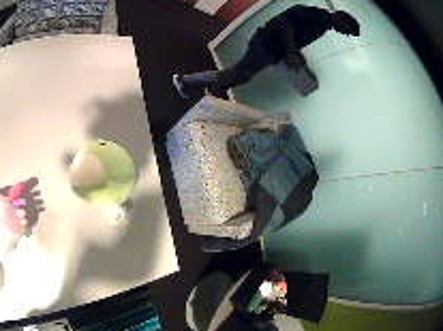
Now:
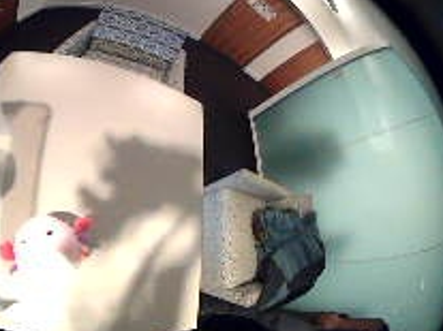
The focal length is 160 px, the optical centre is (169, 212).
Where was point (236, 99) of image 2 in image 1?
[194, 36]
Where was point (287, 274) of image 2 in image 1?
[279, 196]
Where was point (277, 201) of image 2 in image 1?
[252, 125]
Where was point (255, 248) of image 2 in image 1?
[239, 177]
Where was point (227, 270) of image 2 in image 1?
[214, 205]
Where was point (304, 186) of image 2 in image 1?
[281, 108]
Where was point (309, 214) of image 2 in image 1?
[288, 128]
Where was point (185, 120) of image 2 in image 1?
[112, 56]
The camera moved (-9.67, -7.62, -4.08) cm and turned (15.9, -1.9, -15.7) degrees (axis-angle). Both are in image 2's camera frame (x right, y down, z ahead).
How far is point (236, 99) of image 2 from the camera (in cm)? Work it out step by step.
Match in image 1: (194, 36)
Lens distortion: too large to triangulate
Depth by eye ≈ 245.4 cm
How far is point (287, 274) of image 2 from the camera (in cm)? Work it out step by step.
Match in image 1: (279, 196)
Lens distortion: too large to triangulate
Depth by eye ≈ 87.8 cm
